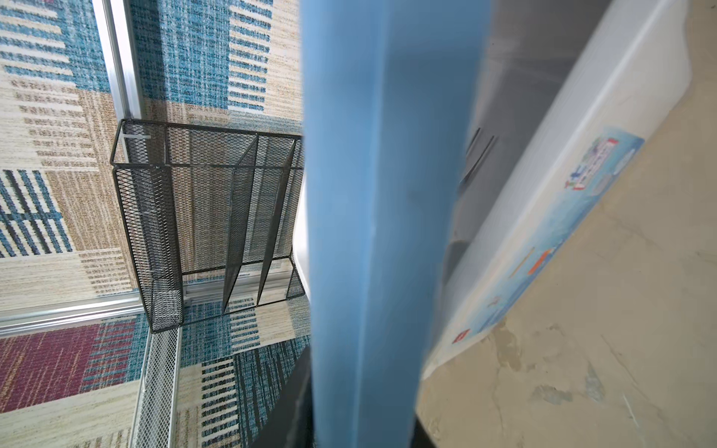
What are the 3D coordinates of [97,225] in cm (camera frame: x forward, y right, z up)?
(45.6, -44.7, -1.7)

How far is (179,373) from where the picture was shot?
1.665 feet

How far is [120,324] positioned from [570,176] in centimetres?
76.7

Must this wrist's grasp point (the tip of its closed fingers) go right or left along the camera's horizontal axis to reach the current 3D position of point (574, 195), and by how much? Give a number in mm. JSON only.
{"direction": "right", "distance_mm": 101}

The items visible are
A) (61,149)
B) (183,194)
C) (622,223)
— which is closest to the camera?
(622,223)

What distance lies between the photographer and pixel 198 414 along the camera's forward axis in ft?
1.532

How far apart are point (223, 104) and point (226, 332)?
0.470 metres

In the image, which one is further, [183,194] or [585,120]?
[183,194]

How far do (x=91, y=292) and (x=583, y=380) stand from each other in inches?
31.55

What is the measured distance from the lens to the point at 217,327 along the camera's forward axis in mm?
596

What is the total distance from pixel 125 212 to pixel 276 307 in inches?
17.43

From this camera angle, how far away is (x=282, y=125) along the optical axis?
49.4 centimetres

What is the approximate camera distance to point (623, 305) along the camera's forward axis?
19.4 cm

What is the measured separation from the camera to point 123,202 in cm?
30.2

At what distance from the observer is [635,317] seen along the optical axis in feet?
0.621

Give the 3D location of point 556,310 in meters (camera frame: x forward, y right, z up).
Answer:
(0.232, 0.197, -0.082)

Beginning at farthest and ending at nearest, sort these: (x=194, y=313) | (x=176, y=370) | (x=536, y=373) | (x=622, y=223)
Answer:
(x=194, y=313)
(x=176, y=370)
(x=536, y=373)
(x=622, y=223)

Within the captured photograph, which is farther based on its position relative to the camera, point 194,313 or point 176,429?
point 194,313

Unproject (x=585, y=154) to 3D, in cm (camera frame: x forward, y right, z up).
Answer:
(9.0, 8.7, 2.1)

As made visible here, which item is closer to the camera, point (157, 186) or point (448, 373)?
point (157, 186)

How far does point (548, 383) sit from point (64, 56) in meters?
0.658

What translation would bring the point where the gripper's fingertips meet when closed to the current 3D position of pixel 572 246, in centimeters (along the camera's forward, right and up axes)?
(12.6, 20.2, 2.6)

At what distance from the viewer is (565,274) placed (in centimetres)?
22.5

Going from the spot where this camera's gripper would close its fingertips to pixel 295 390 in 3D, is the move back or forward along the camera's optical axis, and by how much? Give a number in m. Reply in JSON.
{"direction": "back", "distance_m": 0.027}

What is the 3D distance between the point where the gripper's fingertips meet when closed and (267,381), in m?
0.550

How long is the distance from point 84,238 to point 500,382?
68.6 centimetres

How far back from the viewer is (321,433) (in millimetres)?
58
